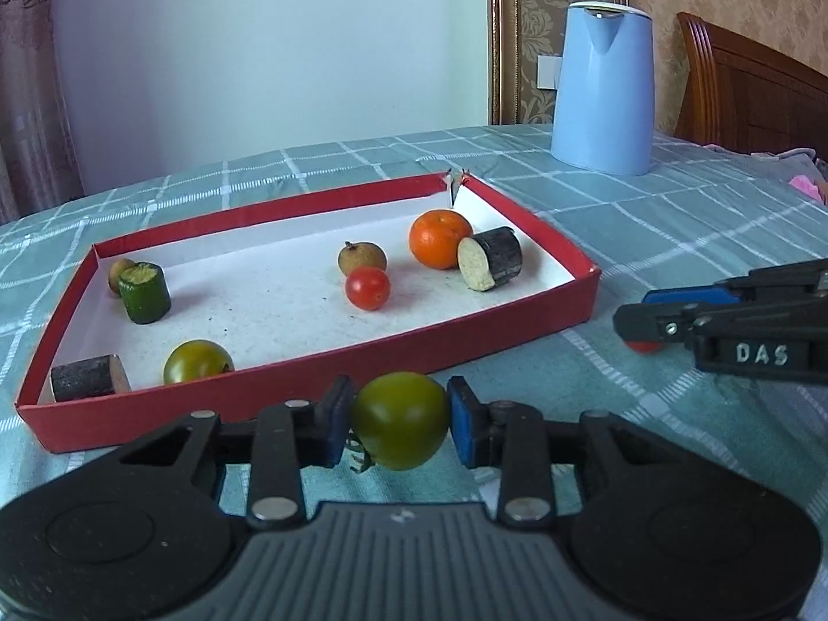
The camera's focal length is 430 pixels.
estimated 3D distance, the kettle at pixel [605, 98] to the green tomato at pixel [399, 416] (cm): 51.0
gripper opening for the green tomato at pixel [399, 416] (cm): 3.1
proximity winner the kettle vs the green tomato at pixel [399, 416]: green tomato
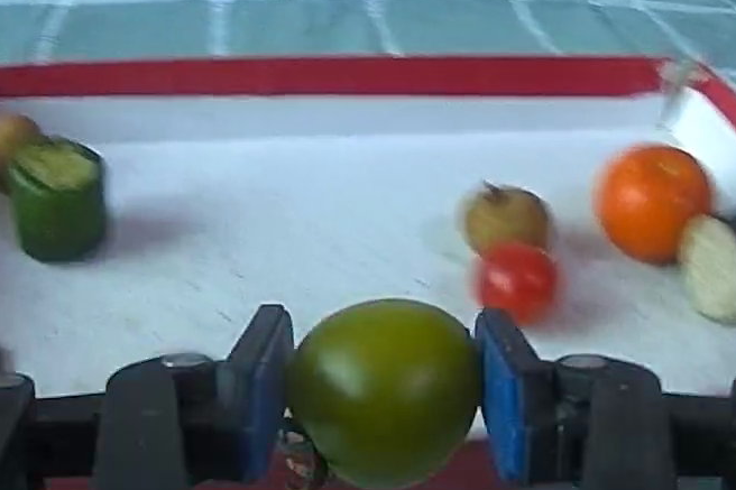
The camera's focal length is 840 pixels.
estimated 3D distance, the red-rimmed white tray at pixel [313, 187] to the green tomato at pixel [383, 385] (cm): 18.3
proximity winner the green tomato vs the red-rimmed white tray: green tomato
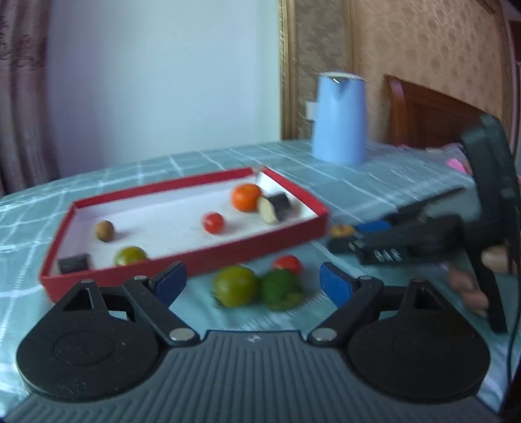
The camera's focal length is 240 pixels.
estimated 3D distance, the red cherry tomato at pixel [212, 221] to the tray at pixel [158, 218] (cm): 9.2
